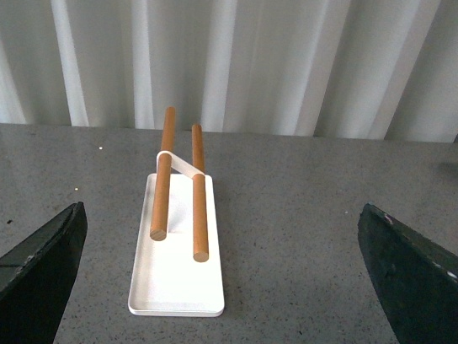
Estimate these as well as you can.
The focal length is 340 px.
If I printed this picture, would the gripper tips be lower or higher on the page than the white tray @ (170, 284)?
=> higher
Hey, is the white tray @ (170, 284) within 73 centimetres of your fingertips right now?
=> yes
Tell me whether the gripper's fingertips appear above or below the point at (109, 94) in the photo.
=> below
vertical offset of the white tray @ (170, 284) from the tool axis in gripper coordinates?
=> 26.6 centimetres down
